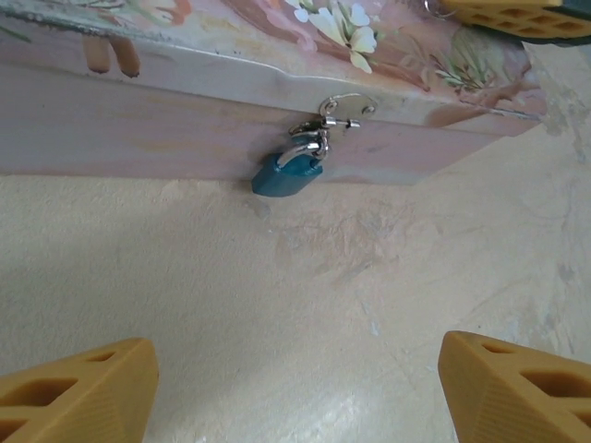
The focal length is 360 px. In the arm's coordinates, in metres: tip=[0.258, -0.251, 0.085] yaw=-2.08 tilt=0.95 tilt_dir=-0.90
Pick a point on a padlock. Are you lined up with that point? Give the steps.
Padlock: pixel (288, 175)
Where the gripper would land, going straight down: (216, 356)
Error right in the picture ~ 0.013 m
Error up in the picture ~ 0.071 m
Picture right, in the arm's axes = (cos(yaw), sin(yaw)) = (cos(-2.08), sin(-2.08)) = (-0.487, -0.873)
Picture up, in the arm's axes = (-sin(yaw), cos(yaw)) = (0.873, -0.487)
Move = error right * picture right + error up * picture up = 0.013 * (-0.487, -0.873) + 0.071 * (0.873, -0.487) = (0.056, -0.046) m
New position = tip + move = (0.258, -0.251) + (0.056, -0.046) = (0.314, -0.297) m
Distance to move = sqrt(0.056**2 + (-0.046)**2) = 0.072 m
Lined up (within 0.02 m)? 0.072 >= 0.02, so no
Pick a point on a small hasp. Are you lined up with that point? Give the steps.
Small hasp: pixel (342, 115)
Where the gripper would land, going straight down: (216, 356)
Error right in the picture ~ 0.017 m
Error up in the picture ~ 0.079 m
Picture right, in the arm's axes = (cos(yaw), sin(yaw)) = (cos(-2.08), sin(-2.08)) = (-0.487, -0.873)
Picture up, in the arm's axes = (-sin(yaw), cos(yaw)) = (0.873, -0.487)
Move = error right * picture right + error up * picture up = 0.017 * (-0.487, -0.873) + 0.079 * (0.873, -0.487) = (0.061, -0.053) m
New position = tip + move = (0.258, -0.251) + (0.061, -0.053) = (0.319, -0.304) m
Distance to move = sqrt(0.061**2 + (-0.053)**2) = 0.081 m
Lined up (within 0.02 m)? 0.081 >= 0.02, so no
